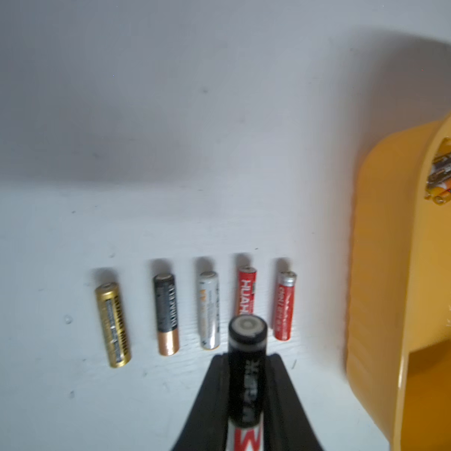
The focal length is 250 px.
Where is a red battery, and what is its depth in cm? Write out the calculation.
Pixel: (287, 277)
Endpoints: (280, 340), (287, 271)
Span in the image = √((287 - 280)² + (340 - 271)²) = 69 px
Actual span ≈ 4.9 cm
Distance from the camera = focal length · actual span / span in the image = 250 · 4.9 / 69 = 17.8 cm
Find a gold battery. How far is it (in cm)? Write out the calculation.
Pixel: (107, 292)
Endpoints: (106, 283), (120, 367)
Span in the image = √((120 - 106)² + (367 - 283)²) = 85 px
Actual span ≈ 5.0 cm
Distance from the camera = focal length · actual span / span in the image = 250 · 5.0 / 85 = 14.7 cm
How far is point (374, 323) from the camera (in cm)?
18.1
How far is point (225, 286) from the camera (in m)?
0.180
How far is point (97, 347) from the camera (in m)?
0.160
